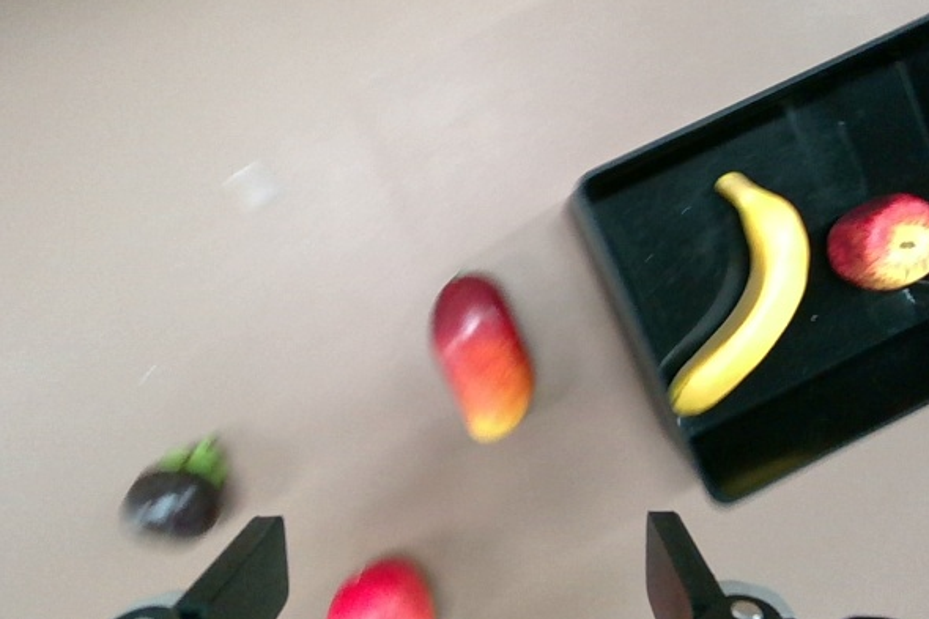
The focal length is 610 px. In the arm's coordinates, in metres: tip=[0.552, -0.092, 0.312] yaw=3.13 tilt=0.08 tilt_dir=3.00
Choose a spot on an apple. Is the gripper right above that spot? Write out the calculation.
Apple: at (887, 243)
Going straight down, the gripper lands at: (464, 349)
Gap right in the picture ≈ 0.309 m
Gap up in the picture ≈ 0.067 m
Picture right, in the arm's axes = (cos(yaw), sin(yaw)) = (cos(3.13), sin(3.13)) = (-1.000, 0.012)
Picture up, in the arm's axes = (-sin(yaw), cos(yaw)) = (-0.012, -1.000)
Move = gap right · picture right + gap up · picture up = 0.309 · (-1.000, 0.012) + 0.067 · (-0.012, -1.000) = (-0.310, -0.063) m
Target = tip + move = (0.552, -0.092) + (-0.310, -0.063) = (0.242, -0.155) m
Length of the move = √((-0.310)² + (-0.063)²) = 0.316 m
Lined up (within 0.02 m)? 0.316 ≥ 0.02, so no
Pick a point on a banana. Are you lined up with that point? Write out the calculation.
Banana: at (761, 317)
Going straight down, the gripper lands at: (464, 349)
Gap right in the picture ≈ 0.222 m
Gap up in the picture ≈ 0.014 m
Picture right, in the arm's axes = (cos(yaw), sin(yaw)) = (cos(3.13), sin(3.13)) = (-1.000, 0.012)
Picture up, in the arm's axes = (-sin(yaw), cos(yaw)) = (-0.012, -1.000)
Move = gap right · picture right + gap up · picture up = 0.222 · (-1.000, 0.012) + 0.014 · (-0.012, -1.000) = (-0.222, -0.011) m
Target = tip + move = (0.552, -0.092) + (-0.222, -0.011) = (0.330, -0.103) m
Length of the move = √((-0.222)² + (-0.011)²) = 0.222 m
Lined up (within 0.02 m)? 0.222 ≥ 0.02, so no
